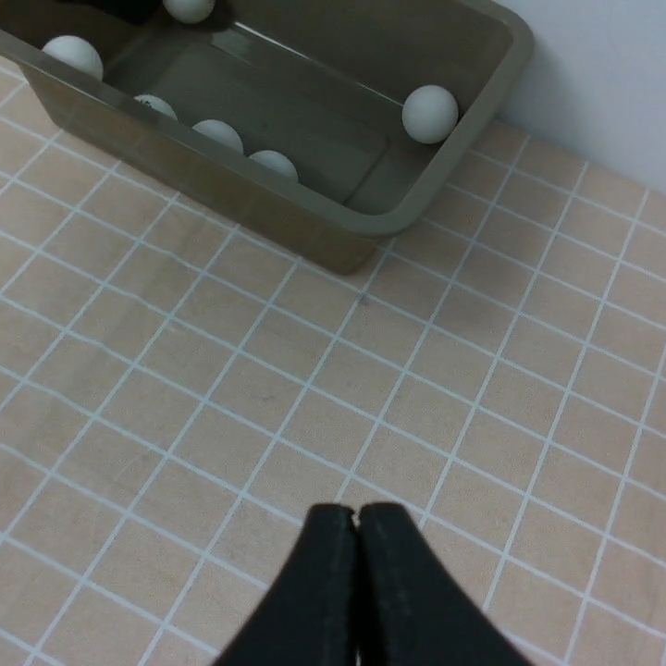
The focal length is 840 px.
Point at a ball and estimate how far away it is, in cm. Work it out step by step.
Location: (432, 107)
Edge pixels: (430, 85), (430, 143)
Apparent span = 143 - 85 = 58 px
Actual span ≈ 3.9 cm
Distance from the camera = focal length * actual span / apparent span = 840 * 3.9 / 58 = 56.5 cm
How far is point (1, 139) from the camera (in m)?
0.567
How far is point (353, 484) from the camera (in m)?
0.473
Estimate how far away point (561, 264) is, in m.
0.573
